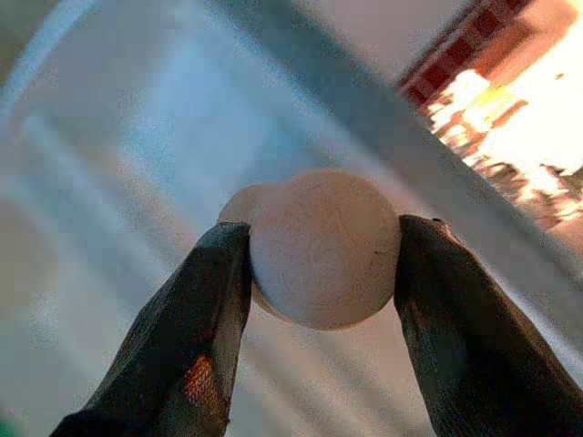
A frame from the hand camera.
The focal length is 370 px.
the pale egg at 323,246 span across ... 0.036 meters
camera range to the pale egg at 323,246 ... 0.084 meters
